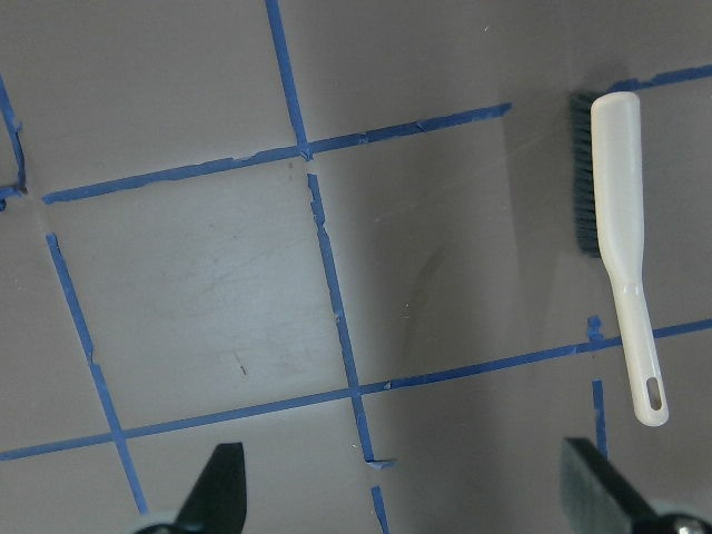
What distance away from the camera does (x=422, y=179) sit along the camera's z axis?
1.524 feet

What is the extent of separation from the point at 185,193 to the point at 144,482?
12.10 inches

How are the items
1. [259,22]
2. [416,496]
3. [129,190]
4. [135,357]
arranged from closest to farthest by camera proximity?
[259,22]
[129,190]
[135,357]
[416,496]

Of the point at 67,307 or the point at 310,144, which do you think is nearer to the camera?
the point at 310,144

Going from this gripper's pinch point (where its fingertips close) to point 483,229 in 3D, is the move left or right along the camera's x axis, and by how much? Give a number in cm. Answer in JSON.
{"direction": "right", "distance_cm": 10.2}

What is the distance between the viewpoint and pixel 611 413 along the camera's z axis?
53.0 cm

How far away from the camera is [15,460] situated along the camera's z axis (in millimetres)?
523

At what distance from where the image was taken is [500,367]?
1.685ft

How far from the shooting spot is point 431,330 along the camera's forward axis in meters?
0.502

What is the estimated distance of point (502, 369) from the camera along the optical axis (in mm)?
514

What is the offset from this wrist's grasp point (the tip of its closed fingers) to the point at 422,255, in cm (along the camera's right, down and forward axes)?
(4.6, -6.9, 32.2)

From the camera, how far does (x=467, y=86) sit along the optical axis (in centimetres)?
44.5

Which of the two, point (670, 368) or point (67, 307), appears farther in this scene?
point (670, 368)

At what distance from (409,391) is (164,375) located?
0.799 feet

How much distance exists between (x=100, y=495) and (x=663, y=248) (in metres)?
0.617

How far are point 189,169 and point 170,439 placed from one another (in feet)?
0.899

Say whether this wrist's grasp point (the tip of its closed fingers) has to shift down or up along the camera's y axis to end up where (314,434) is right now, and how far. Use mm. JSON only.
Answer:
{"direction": "down", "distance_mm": 114}

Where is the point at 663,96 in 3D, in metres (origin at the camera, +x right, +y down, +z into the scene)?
(0.266, -0.150, 0.451)

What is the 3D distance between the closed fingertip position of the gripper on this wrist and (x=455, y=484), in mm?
432

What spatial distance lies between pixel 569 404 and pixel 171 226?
1.404ft

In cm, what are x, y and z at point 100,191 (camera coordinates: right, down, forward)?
(-23.2, -6.6, 45.9)

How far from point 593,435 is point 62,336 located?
0.541 m

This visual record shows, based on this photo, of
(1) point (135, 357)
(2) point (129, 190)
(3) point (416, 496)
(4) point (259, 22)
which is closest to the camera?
(4) point (259, 22)

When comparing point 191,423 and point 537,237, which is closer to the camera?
point 537,237

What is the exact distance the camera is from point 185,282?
482 millimetres

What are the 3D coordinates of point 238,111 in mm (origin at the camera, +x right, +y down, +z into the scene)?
(-106, -134, 445)

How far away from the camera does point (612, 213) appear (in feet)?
1.411
